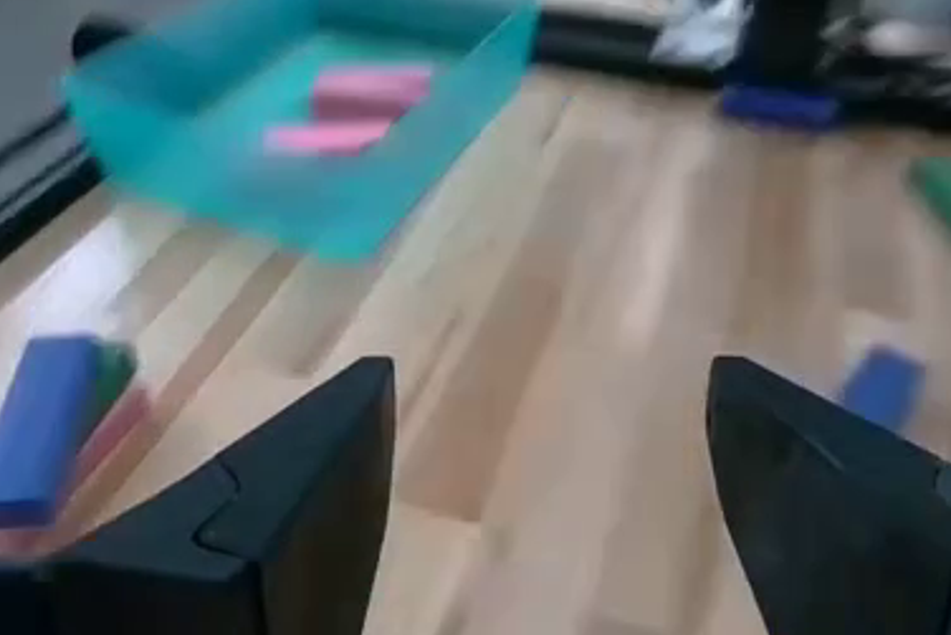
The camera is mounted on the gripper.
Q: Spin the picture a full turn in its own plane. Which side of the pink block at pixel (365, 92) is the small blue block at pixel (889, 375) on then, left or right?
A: right
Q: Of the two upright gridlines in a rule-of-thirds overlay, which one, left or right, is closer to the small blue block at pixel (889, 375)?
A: right
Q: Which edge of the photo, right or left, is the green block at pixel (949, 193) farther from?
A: left
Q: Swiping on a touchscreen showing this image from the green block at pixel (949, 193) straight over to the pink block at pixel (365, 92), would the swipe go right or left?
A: left
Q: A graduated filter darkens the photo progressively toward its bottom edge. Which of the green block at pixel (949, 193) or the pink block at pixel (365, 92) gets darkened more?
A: the green block
